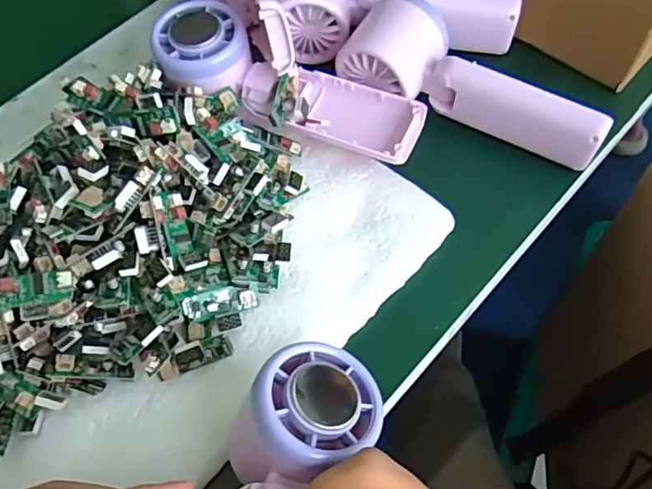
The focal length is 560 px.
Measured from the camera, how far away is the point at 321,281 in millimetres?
312

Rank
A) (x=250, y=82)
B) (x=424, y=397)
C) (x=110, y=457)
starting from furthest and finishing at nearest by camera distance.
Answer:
(x=424, y=397)
(x=250, y=82)
(x=110, y=457)

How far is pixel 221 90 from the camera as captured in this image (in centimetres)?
34.1

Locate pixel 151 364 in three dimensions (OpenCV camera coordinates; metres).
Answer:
(-0.083, 0.057, 0.269)

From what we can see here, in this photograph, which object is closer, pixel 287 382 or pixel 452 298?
pixel 287 382

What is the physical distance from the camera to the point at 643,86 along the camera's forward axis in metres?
0.375

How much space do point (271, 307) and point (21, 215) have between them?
13.1 cm

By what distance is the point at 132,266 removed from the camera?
0.904 ft

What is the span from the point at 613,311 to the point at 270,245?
0.280 metres

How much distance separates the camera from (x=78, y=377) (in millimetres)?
276

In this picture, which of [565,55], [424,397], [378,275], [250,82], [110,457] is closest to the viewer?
[110,457]

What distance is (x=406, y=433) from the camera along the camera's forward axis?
63.2 cm

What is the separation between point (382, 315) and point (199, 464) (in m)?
0.120

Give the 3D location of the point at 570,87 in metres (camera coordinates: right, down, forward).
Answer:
(0.167, -0.106, 0.387)

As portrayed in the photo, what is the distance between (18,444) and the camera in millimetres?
274

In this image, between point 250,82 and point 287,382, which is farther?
point 250,82

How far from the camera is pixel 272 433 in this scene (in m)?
0.216

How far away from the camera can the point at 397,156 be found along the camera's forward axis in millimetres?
323

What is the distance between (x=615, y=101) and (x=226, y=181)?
26.2 centimetres

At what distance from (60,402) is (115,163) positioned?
0.398ft

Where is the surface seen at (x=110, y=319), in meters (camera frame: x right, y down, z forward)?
(-0.108, 0.038, 0.286)

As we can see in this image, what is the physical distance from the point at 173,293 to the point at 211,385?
0.163ft

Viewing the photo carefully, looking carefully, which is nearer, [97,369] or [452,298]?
[97,369]
